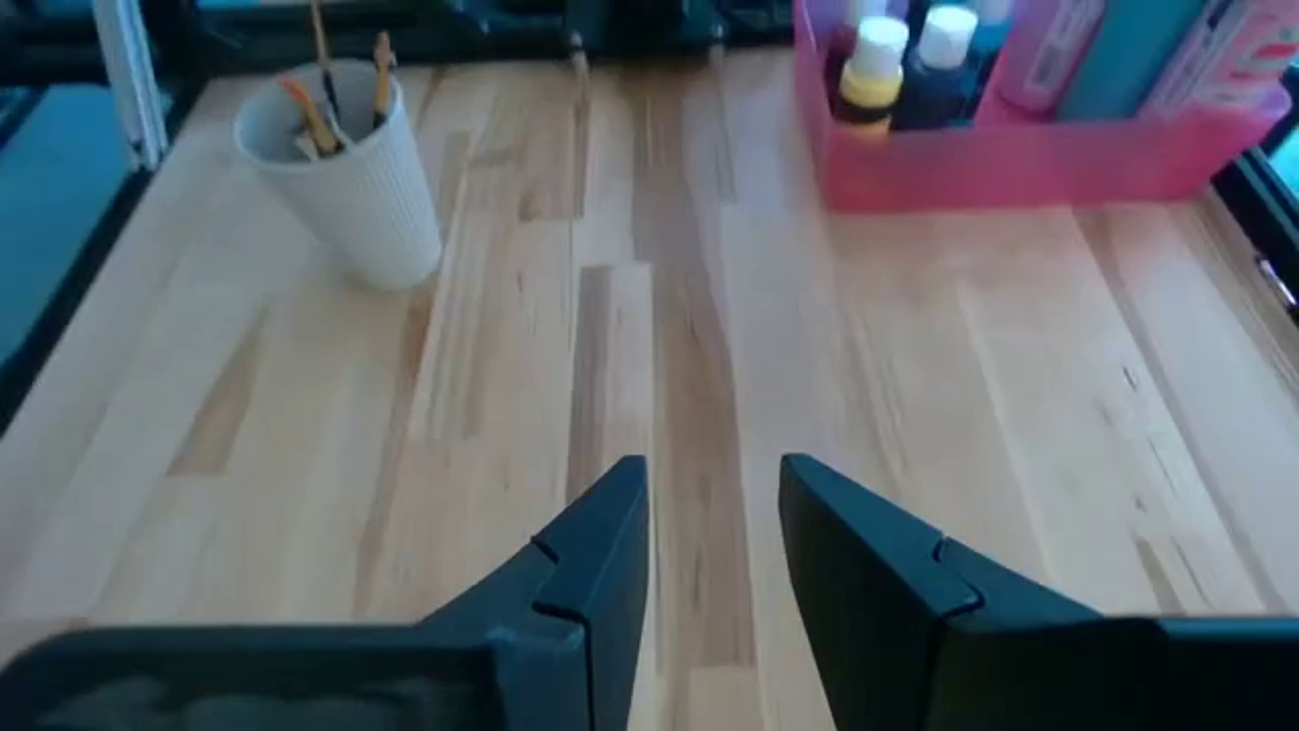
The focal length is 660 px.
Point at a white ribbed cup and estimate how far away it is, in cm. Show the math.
Pixel: (358, 195)
Edge pixels: (285, 199), (418, 161)
Apparent size = √((418 − 285)² + (199 − 161)²) = 138 px
Physical size ≈ 6.8 cm
Distance = focal length × physical size ÷ apparent size = 660 × 6.8 ÷ 138 = 32.5 cm
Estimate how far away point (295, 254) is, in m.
0.42
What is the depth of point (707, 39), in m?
0.50
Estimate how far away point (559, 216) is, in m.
0.43
